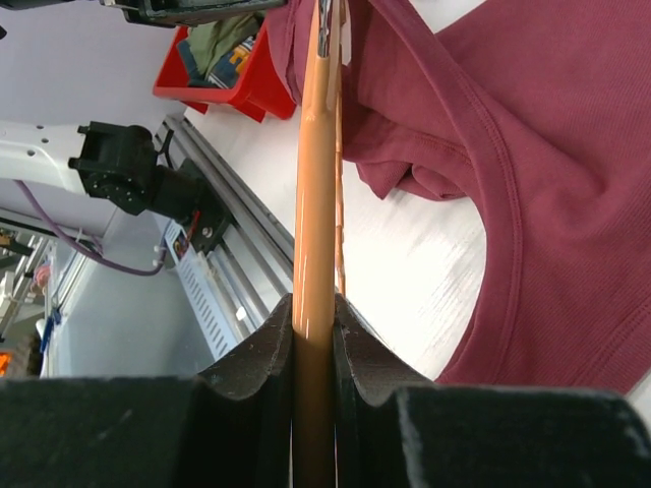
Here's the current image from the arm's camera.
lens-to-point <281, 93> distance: 43 centimetres.
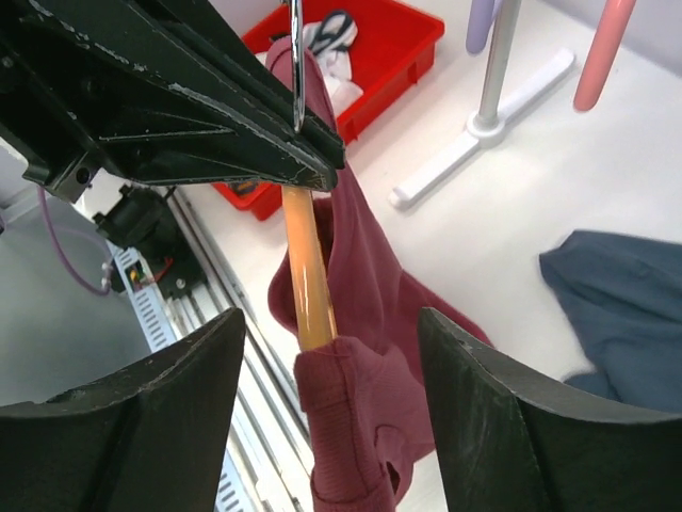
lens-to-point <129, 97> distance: 14 centimetres.
